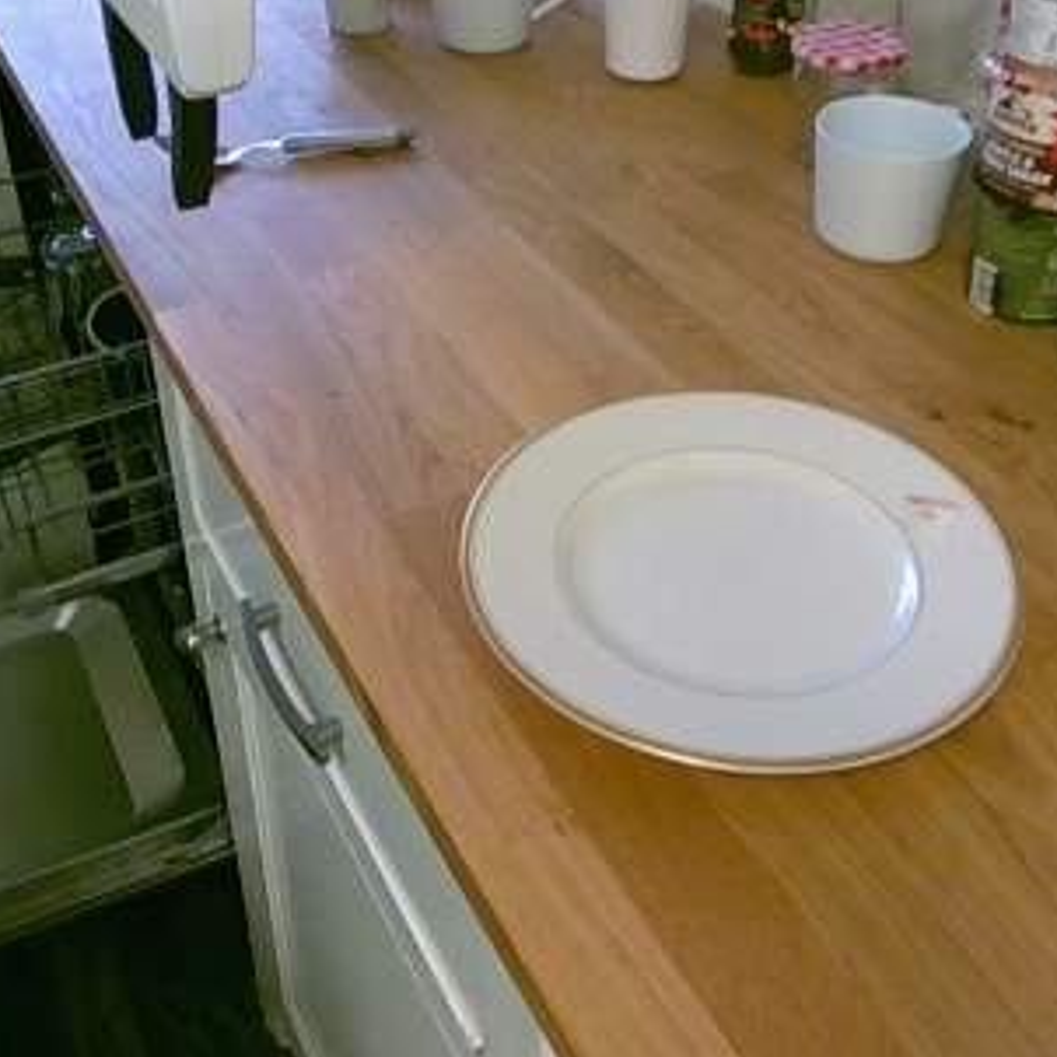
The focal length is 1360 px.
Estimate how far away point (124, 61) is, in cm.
78.8
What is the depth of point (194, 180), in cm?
75.1
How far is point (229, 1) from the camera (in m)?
0.650
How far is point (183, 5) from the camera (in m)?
0.639
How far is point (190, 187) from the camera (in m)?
0.753
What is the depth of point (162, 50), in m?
0.679
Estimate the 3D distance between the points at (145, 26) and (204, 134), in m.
0.066
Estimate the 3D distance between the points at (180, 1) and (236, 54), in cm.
3.9
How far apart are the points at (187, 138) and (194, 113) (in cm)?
1.6
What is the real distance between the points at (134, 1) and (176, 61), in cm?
6.7
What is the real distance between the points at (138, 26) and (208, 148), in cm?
7.4
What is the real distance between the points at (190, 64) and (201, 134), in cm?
8.0
